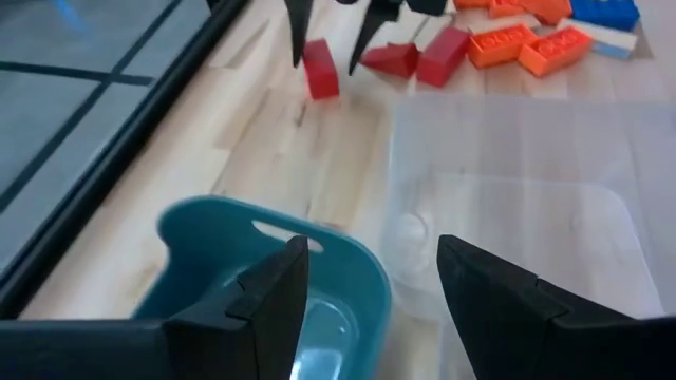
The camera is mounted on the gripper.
- closest to claw, the teal tray near [217, 243] or the red block near [318, 61]: teal tray
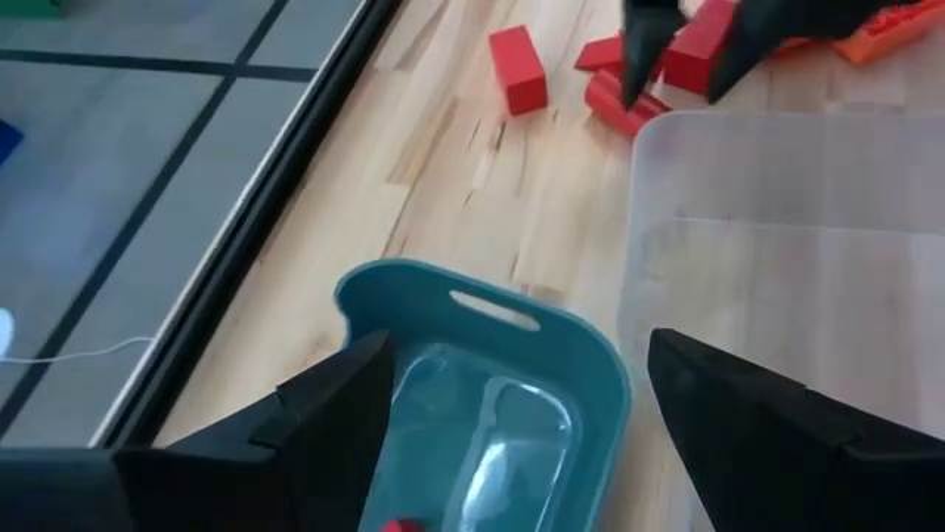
- closest to claw, the red block near [520, 73] or the teal tray near [510, 408]: teal tray
